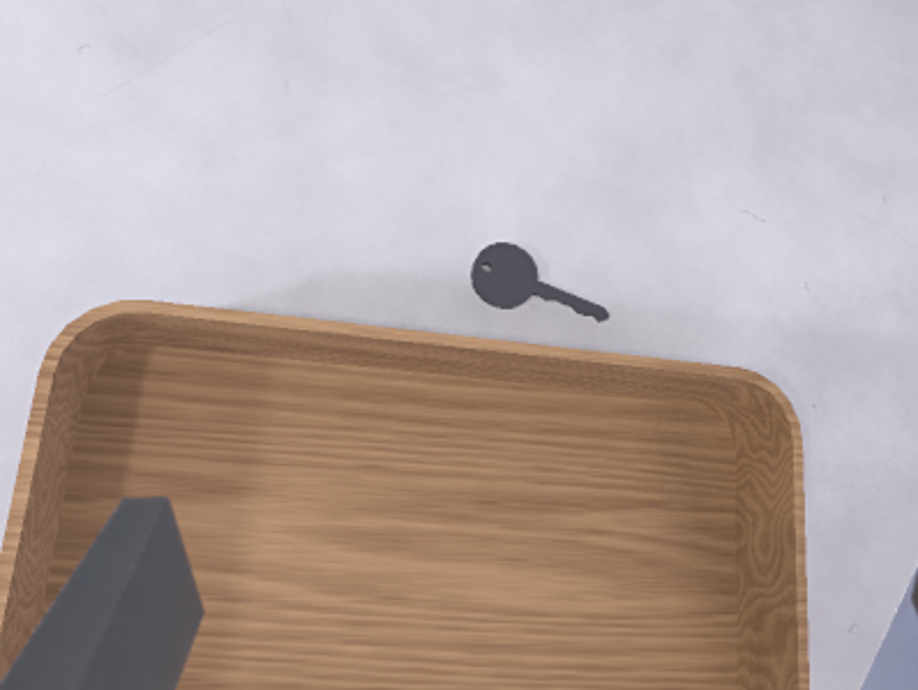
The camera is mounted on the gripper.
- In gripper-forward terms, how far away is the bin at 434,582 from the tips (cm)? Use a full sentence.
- Counting only the direction the gripper points, the bin at 434,582 is ahead of the jaw tips by 19cm.
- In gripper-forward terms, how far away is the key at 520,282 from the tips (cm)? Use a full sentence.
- Counting only the direction the gripper points, the key at 520,282 is ahead of the jaw tips by 28cm.
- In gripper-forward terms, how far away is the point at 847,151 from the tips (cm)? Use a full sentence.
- Counting only the direction the gripper points, the point at 847,151 is ahead of the jaw tips by 37cm.
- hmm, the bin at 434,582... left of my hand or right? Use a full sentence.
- In this image, the bin at 434,582 sits on the gripper's left.
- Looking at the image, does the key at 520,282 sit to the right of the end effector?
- nope
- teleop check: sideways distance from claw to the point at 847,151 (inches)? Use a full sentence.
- Laterally, the point at 847,151 lies away from the gripper tips by 6in to the right.
